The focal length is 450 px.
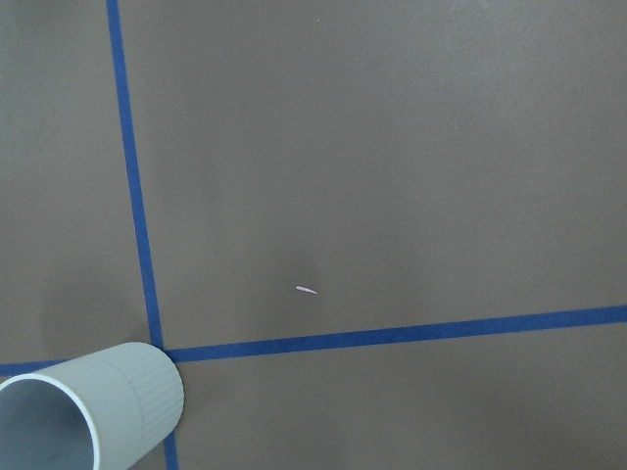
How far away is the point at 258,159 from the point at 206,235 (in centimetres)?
6.7

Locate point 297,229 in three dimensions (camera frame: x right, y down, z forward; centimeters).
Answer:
(-1.2, -0.3, 31.4)

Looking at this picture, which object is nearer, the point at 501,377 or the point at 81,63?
the point at 501,377

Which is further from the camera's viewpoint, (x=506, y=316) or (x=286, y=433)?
(x=286, y=433)

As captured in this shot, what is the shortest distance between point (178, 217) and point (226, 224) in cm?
3.8

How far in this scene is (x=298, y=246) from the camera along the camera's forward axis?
31.3 cm

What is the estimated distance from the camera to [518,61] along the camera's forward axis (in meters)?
0.28

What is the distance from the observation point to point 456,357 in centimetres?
29.0

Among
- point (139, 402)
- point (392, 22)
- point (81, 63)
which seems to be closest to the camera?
point (139, 402)

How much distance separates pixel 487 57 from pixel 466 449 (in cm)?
25.0

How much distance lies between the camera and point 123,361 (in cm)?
29.5

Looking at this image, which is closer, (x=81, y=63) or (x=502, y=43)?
(x=502, y=43)

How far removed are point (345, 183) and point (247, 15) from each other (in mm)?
141

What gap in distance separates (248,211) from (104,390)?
143 mm

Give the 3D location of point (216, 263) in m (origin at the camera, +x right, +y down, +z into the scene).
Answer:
(-0.071, 0.022, 0.327)

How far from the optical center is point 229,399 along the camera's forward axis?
0.32 meters

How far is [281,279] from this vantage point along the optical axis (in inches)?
12.44

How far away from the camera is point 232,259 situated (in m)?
0.32

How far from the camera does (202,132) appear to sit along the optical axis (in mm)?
330

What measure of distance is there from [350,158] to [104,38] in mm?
215

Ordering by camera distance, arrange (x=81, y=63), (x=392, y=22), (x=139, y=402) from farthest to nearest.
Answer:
(x=81, y=63)
(x=392, y=22)
(x=139, y=402)

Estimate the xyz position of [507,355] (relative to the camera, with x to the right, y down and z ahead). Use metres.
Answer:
(0.121, 0.077, 0.283)

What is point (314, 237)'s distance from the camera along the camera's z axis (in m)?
0.31
